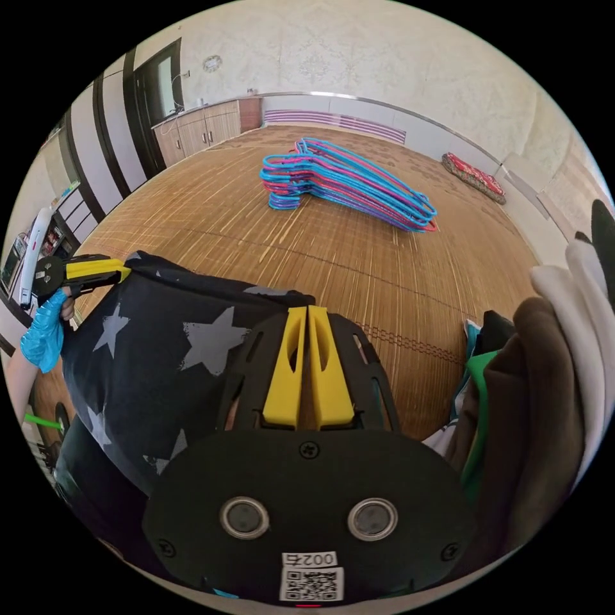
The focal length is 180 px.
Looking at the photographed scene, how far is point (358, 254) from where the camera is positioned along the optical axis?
0.284 meters

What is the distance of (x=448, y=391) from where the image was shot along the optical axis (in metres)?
0.187

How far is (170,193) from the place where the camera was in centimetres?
39.0

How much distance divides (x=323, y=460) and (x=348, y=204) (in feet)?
1.385

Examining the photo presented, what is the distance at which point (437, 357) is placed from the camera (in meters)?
0.209

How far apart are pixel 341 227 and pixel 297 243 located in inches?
3.90

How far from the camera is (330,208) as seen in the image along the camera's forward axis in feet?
1.137

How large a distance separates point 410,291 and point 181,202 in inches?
22.50

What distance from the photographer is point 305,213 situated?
33.0 centimetres

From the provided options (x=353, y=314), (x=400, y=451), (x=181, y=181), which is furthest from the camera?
(x=181, y=181)

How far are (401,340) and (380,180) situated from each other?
1.028ft

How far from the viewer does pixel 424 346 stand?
0.215 meters

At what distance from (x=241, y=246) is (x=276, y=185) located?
126mm

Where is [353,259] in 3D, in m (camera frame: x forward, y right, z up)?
(0.278, 0.072, 0.084)

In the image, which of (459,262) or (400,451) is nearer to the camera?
(400,451)

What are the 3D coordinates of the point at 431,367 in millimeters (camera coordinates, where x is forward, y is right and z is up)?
(203, 165, -75)

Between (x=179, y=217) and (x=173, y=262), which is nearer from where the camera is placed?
(x=173, y=262)

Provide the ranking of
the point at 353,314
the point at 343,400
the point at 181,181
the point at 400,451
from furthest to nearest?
the point at 181,181
the point at 353,314
the point at 343,400
the point at 400,451

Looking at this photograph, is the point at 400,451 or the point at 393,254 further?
the point at 393,254

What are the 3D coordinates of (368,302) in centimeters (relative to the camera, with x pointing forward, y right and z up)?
(24.0, 8.2, 1.2)

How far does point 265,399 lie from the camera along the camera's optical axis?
0.209ft

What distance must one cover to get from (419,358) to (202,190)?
0.623 m

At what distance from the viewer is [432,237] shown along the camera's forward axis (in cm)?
34.3
